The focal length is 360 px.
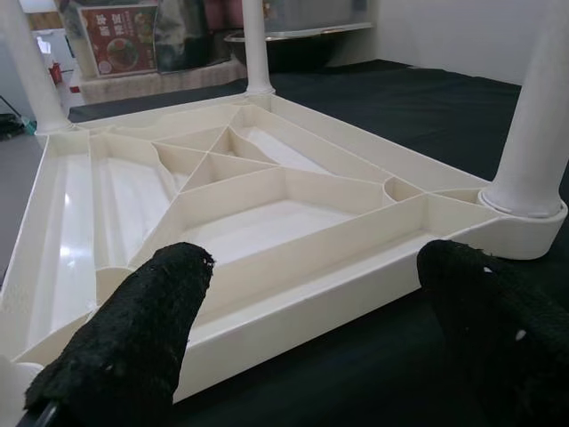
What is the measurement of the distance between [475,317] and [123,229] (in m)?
0.288

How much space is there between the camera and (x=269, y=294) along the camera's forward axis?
21.7 centimetres

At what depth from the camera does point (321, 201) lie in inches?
12.13

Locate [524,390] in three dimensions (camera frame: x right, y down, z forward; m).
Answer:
(0.042, 0.031, 0.063)

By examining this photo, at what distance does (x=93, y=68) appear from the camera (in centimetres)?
100.8

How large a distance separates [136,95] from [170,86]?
0.326 feet

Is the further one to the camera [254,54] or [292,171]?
[254,54]

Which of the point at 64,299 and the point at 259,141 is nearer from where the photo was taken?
the point at 64,299

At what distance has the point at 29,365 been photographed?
146mm

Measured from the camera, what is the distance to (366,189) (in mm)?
280

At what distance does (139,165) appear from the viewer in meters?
0.421

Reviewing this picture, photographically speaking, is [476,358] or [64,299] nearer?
[476,358]

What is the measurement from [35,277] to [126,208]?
0.353ft

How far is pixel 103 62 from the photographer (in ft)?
3.303

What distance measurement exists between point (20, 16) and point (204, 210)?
14.32 inches

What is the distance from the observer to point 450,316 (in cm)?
8.5

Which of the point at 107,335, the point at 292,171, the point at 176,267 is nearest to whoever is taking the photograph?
the point at 107,335

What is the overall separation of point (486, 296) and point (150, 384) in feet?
0.222

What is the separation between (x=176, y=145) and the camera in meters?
0.416

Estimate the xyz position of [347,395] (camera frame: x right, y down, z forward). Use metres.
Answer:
(0.028, 0.085, 0.169)

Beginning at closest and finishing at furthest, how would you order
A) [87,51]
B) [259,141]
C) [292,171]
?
[292,171]
[259,141]
[87,51]

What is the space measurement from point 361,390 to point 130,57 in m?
1.109

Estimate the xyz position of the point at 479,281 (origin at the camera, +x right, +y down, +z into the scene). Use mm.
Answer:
(40, 14, 75)
